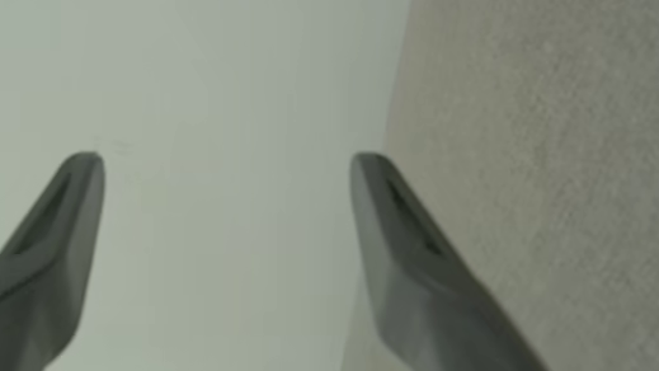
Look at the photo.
Roughly how far is the spot at pixel (274, 181) from the spot at pixel (572, 317) in the actual scene? Round it. Tell me briefly.
Around 54 centimeters.
Which is at less depth: the spot at pixel (351, 120) or the spot at pixel (572, 317)? Tell me briefly.
Closer: the spot at pixel (572, 317)
How far away from the viewer does the spot at pixel (3, 317) sit? Round it. Tell me briefly.
7 centimeters.
Which sits further from the lens, the spot at pixel (373, 75) or the spot at pixel (108, 272)? Answer in a sentence.
The spot at pixel (108, 272) is the farther one.
What's the depth of the spot at pixel (274, 181) in this frame? Round it. Tell me briefly.
Roughly 75 centimeters from the viewpoint.
Guess how far the spot at pixel (8, 200) is from the lens. Round it. Tell me briefly.
Close to 72 centimeters.
